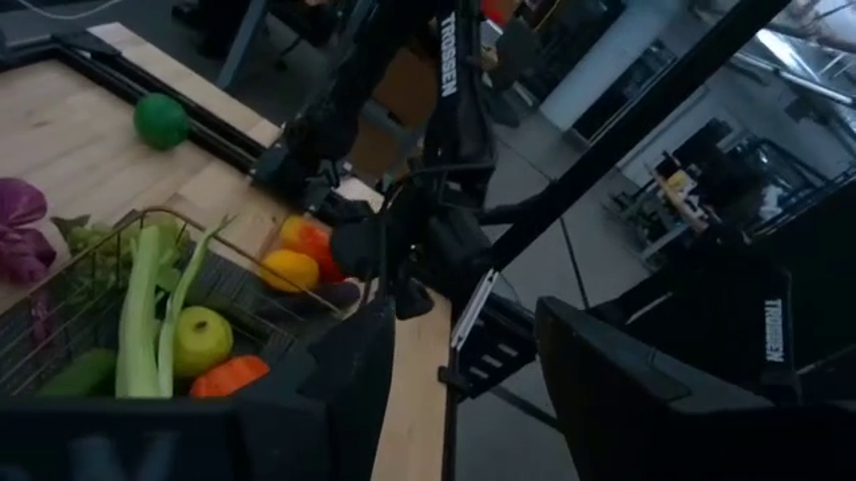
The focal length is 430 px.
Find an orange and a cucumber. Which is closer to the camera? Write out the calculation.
Orange: pixel (292, 265), depth ≈ 57.3 cm
Cucumber: pixel (84, 380), depth ≈ 34.8 cm
Comparison: 34.8 < 57.3
Closer to the camera: cucumber
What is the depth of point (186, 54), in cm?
235.9
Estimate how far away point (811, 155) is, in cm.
466.3
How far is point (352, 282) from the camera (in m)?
0.651
